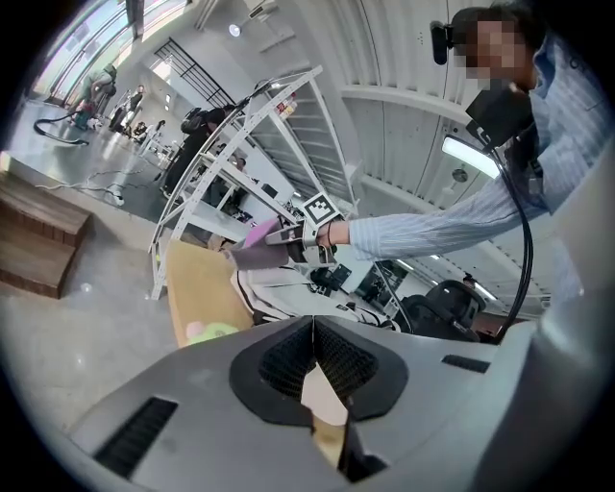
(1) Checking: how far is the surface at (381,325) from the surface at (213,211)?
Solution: 54.0 inches
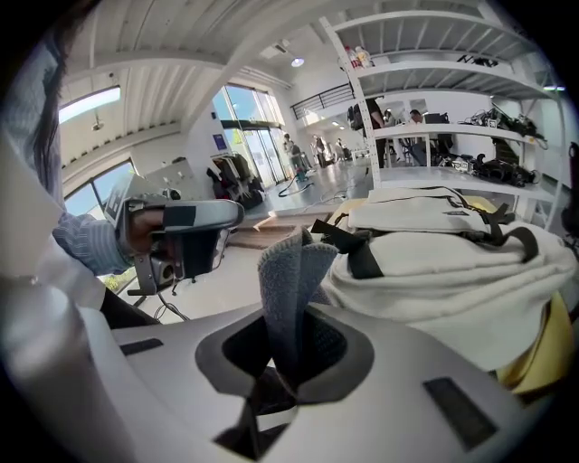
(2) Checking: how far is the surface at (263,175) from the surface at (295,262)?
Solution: 203.5 inches
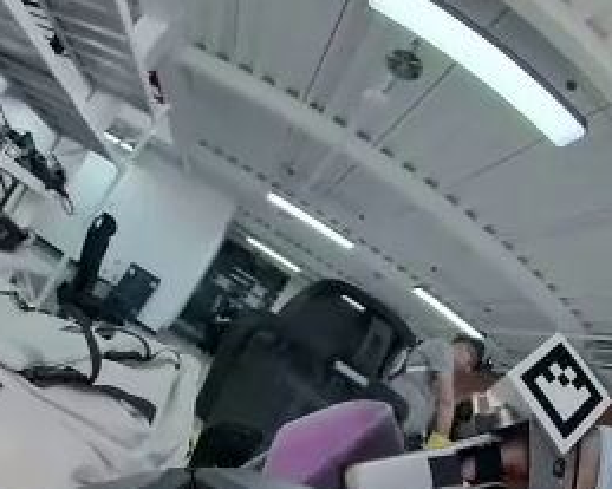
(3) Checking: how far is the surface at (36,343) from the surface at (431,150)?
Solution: 125.1 inches
